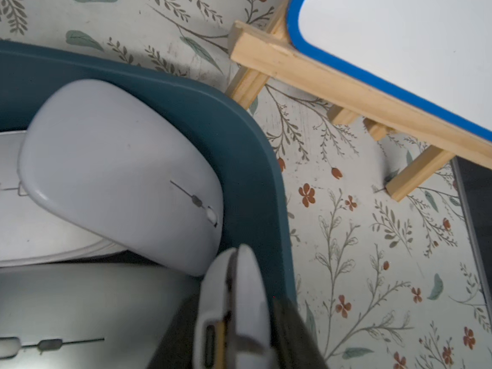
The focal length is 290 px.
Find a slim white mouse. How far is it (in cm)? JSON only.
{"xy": [110, 167], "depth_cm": 11.3}
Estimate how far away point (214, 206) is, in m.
0.16
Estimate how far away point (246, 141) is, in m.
0.15
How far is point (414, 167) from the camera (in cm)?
24.3
